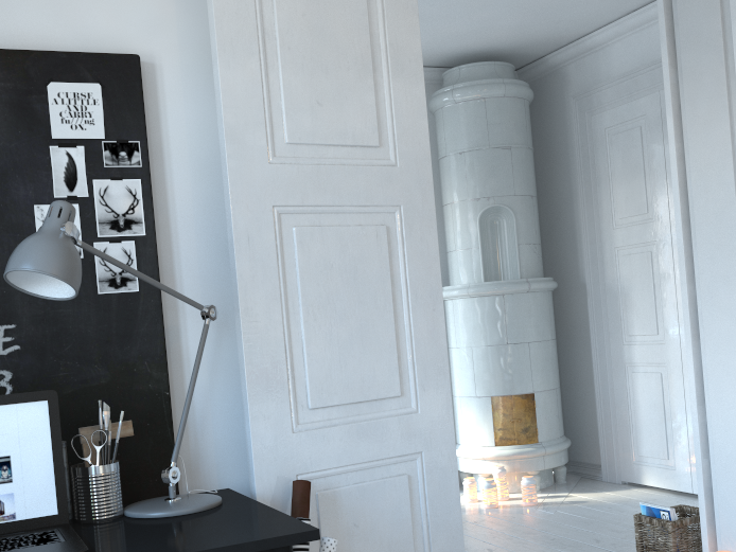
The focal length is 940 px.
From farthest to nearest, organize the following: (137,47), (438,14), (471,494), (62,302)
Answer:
(471,494), (438,14), (137,47), (62,302)

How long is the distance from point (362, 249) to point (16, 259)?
40.3 inches

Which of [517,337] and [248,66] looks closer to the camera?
[248,66]

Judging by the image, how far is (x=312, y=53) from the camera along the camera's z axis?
2.62 metres

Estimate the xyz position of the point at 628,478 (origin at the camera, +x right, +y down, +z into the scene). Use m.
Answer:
(1.63, 1.26, 5.80)

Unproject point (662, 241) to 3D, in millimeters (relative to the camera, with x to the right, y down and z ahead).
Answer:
(1699, -200, 5436)

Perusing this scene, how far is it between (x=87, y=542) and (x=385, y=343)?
3.45 feet

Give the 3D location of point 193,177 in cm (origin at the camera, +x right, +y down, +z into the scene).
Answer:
(-48, -27, 259)

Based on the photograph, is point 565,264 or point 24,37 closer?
point 24,37

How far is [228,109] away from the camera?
2.46 metres

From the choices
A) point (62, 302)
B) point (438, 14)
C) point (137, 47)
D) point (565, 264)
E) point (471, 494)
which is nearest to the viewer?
point (62, 302)

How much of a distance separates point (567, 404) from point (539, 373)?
696 millimetres

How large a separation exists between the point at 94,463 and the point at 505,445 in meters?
3.95

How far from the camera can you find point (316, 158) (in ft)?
8.54

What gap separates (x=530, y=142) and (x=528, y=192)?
34 centimetres

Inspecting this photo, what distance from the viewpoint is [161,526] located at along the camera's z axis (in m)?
2.00

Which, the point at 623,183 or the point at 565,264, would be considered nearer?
the point at 623,183

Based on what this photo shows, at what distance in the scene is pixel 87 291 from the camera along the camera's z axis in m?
2.39

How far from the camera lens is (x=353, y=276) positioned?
2629 mm

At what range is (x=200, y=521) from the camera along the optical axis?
2012 mm

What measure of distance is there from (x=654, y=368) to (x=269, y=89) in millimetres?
3737

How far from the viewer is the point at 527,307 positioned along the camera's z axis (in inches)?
230

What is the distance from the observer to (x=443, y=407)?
2761 millimetres
